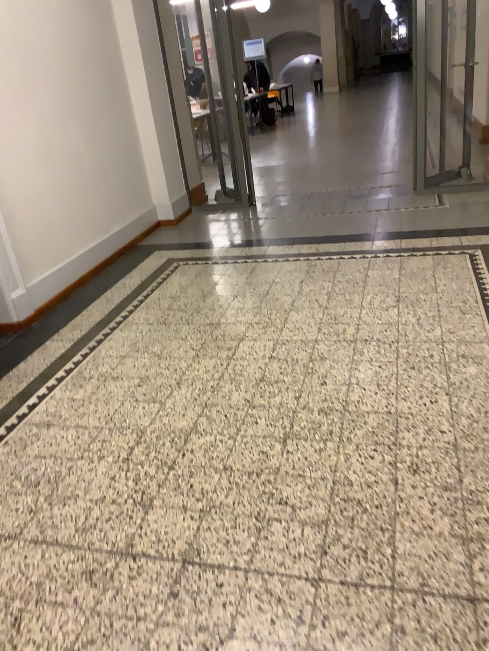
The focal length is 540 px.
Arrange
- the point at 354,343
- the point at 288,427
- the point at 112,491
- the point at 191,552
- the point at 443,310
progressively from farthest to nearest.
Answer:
1. the point at 443,310
2. the point at 354,343
3. the point at 288,427
4. the point at 112,491
5. the point at 191,552

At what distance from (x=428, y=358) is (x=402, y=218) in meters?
2.25

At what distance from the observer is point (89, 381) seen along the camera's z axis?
269 centimetres

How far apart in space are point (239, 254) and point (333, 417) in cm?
229

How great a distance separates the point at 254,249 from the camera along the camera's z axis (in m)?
4.29

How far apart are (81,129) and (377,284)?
2.54 m

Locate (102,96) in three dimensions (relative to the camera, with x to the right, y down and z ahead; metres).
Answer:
(-1.17, -1.83, 4.46)

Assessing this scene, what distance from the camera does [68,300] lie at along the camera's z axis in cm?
379

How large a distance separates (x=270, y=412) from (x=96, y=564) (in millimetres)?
909

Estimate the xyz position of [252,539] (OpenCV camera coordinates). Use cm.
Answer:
(3, 68, 166)

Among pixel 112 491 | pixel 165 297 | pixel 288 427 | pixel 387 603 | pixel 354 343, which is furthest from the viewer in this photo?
pixel 165 297

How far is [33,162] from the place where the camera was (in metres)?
3.58

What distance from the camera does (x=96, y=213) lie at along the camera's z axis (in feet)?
14.3

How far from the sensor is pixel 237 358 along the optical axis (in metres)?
2.71

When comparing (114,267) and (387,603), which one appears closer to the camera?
(387,603)

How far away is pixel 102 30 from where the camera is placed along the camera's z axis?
178 inches

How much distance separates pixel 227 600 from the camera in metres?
1.48

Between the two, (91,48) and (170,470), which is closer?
(170,470)

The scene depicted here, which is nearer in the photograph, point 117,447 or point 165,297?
point 117,447

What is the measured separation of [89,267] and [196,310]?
1331mm

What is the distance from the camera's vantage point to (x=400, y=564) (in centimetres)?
151

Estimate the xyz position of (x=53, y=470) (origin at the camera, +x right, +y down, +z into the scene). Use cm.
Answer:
(-73, 59, 209)

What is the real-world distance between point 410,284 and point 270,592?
223cm
